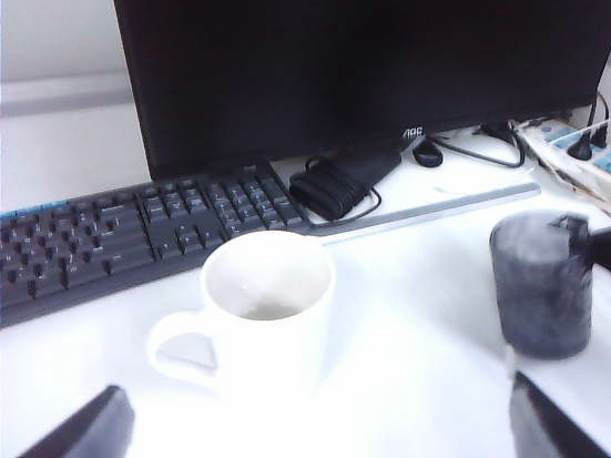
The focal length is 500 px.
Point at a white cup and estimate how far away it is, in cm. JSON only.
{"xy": [267, 283], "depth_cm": 37.6}
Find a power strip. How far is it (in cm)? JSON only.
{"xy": [604, 174], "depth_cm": 72.8}
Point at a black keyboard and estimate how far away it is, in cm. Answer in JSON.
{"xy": [72, 252], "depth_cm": 45.9}
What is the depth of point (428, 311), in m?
0.467
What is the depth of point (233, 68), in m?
0.421
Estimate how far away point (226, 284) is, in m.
0.350
